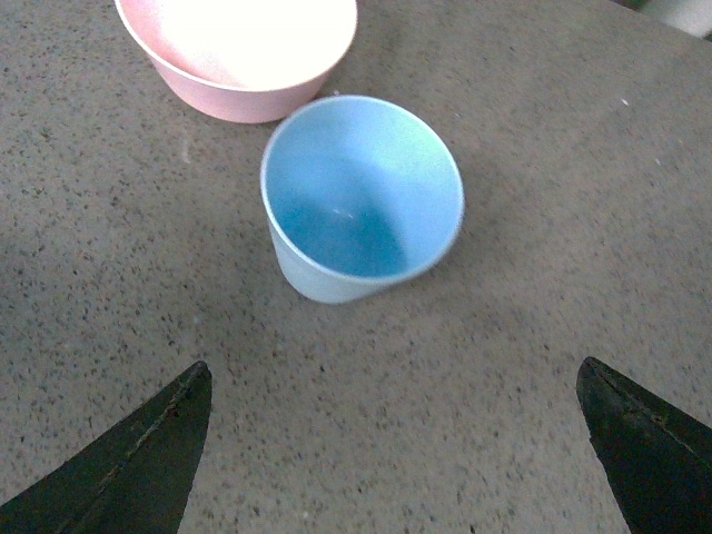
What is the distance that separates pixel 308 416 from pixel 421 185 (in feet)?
0.393

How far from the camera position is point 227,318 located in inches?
8.54

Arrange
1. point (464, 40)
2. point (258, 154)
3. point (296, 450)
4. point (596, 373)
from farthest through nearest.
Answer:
point (464, 40) > point (258, 154) > point (296, 450) > point (596, 373)

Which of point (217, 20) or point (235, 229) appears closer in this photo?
point (235, 229)

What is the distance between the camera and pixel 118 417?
7.60 inches

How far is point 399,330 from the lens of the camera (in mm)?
236

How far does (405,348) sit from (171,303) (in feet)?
0.391

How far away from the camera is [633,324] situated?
0.273 metres

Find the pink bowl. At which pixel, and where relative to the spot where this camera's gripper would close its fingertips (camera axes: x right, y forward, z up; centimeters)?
(236, 50), offset (-7.9, 16.2, 15.5)

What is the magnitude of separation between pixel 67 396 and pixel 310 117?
0.159 metres

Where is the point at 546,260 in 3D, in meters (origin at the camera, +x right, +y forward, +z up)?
(0.117, 0.272, 0.007)

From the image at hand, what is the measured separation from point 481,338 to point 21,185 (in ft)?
0.811

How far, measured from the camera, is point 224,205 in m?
0.234

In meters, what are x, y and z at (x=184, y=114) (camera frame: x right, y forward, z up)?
(-0.096, 0.245, 0.088)

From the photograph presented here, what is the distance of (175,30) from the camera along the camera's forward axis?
0.813 feet

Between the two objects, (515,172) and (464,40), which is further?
(464,40)

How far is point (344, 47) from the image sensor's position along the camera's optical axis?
0.225 m

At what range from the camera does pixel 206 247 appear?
225mm
